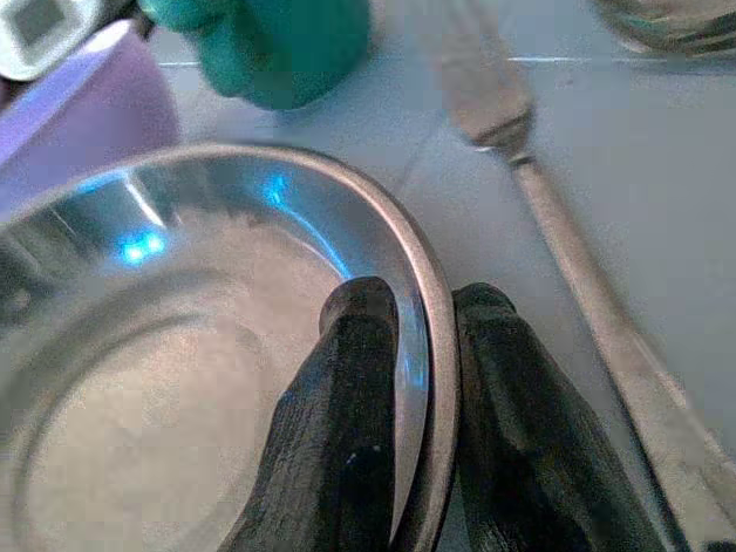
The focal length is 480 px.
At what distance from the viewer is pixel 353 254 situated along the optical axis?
133 millimetres

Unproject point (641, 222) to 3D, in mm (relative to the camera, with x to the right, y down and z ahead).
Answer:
(61, -12, 104)

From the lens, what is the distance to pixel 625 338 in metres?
0.09

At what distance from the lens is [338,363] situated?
0.227ft

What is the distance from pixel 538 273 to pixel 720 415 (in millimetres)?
43

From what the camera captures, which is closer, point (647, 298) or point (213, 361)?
point (647, 298)

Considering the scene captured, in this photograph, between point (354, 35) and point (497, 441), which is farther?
point (354, 35)

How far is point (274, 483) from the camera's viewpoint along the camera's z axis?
0.06m

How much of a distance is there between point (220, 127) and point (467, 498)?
0.692 feet

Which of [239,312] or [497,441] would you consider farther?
[239,312]

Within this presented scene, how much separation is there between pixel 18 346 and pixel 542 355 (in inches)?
6.61

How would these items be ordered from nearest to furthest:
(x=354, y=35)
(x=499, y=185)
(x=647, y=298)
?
(x=647, y=298), (x=499, y=185), (x=354, y=35)

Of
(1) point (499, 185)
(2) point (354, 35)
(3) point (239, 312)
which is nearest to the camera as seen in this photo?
(1) point (499, 185)

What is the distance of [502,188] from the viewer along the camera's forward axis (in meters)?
0.13

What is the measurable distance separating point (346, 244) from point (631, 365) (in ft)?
0.25

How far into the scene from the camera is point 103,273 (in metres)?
0.17

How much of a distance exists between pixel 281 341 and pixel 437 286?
5.7 centimetres

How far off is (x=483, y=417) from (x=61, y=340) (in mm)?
154

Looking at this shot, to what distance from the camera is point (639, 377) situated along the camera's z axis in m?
0.09

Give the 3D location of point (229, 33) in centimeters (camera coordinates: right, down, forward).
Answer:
(-4.4, -7.8, 15.0)

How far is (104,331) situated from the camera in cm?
16.5

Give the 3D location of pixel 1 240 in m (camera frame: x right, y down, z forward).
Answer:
(-0.120, -0.012, 0.155)

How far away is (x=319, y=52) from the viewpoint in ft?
0.59
